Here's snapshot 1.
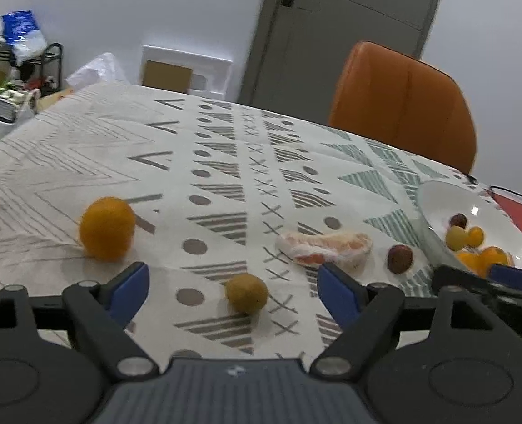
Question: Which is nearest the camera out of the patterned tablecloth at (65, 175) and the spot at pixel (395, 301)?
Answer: The spot at pixel (395, 301)

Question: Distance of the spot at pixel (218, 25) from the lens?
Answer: 1.459 meters

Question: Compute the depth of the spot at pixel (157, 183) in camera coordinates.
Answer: 0.288 meters

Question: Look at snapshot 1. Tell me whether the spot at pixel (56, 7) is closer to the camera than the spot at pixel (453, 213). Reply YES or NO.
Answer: NO

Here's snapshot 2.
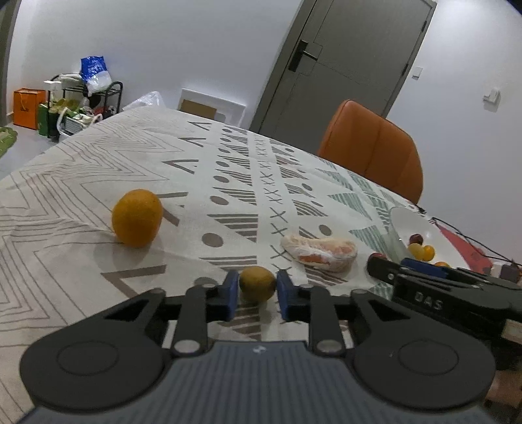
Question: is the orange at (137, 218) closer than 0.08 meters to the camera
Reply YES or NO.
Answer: NO

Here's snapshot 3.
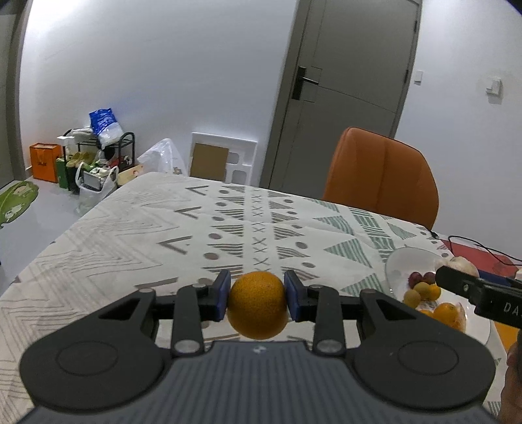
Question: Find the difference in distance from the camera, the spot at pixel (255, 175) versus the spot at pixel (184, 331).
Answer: 1.668 meters

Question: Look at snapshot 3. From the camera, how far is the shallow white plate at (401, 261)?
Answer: 0.314 meters

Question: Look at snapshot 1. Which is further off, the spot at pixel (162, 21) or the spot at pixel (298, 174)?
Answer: The spot at pixel (162, 21)

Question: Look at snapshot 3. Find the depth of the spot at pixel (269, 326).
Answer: 0.116 meters

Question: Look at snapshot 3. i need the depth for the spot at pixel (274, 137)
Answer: 1.597 meters

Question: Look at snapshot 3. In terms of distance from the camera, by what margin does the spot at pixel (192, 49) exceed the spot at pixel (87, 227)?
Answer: 1.013 meters

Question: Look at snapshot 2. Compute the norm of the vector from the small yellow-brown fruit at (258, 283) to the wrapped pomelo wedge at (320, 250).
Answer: 0.094 meters

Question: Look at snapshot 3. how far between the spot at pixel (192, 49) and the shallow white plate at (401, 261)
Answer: 1.688 meters

